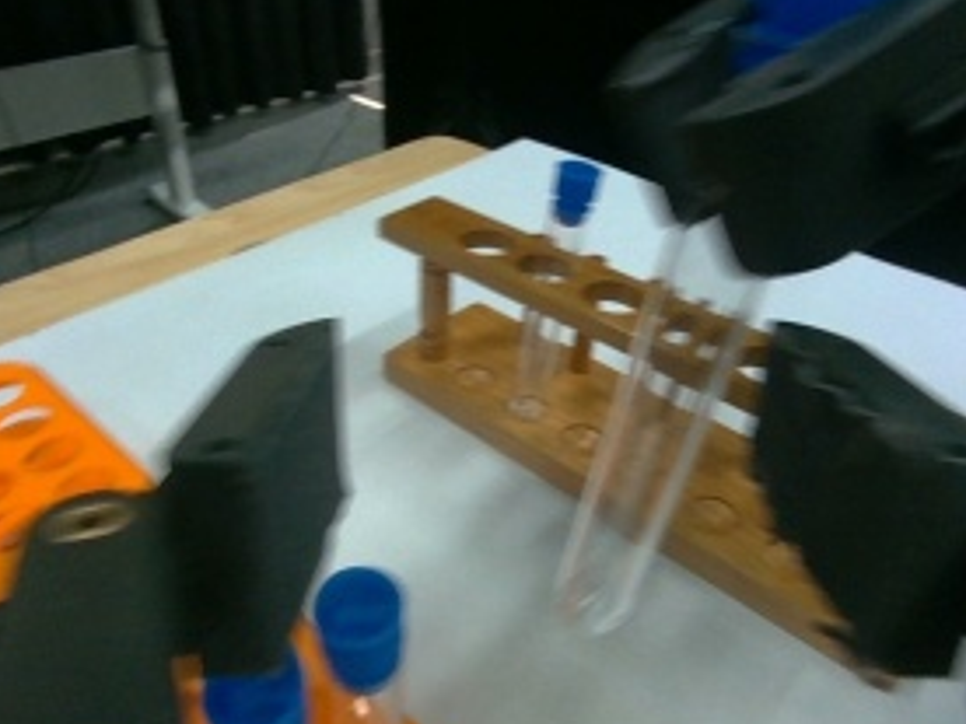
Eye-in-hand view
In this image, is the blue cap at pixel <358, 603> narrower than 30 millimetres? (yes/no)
yes
